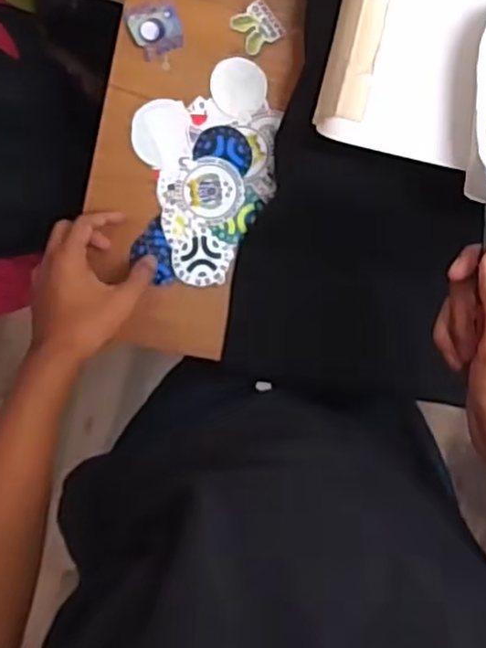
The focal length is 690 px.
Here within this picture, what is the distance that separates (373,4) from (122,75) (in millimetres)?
268

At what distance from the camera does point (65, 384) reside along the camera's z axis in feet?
1.87

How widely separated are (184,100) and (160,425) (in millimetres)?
309

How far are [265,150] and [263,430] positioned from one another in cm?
27.9

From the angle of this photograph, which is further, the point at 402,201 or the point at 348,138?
the point at 402,201

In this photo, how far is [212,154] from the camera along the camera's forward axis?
2.202ft

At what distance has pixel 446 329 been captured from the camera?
1.517 feet

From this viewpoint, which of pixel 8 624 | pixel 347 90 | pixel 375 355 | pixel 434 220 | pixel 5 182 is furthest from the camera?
pixel 5 182

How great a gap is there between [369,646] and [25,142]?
760 millimetres

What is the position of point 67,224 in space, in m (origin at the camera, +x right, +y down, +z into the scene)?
(-0.162, -0.095, 0.655)

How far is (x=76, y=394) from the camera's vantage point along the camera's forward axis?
1.51m

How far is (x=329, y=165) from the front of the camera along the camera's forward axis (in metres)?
0.66

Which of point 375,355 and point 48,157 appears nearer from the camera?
point 375,355

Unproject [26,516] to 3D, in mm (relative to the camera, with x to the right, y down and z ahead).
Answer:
(-138, 122, 487)

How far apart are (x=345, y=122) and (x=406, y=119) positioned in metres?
0.05

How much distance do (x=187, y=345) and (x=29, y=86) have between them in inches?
16.71

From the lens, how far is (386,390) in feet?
2.30

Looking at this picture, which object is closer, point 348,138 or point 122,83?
point 348,138

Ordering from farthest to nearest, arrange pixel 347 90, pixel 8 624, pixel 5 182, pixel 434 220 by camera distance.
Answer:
pixel 5 182, pixel 434 220, pixel 347 90, pixel 8 624

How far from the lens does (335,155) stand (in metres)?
0.65

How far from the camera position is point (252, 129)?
2.186 ft

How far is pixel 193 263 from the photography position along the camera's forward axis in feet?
2.27

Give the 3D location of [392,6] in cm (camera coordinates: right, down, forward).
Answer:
(11.5, -24.5, 50.1)
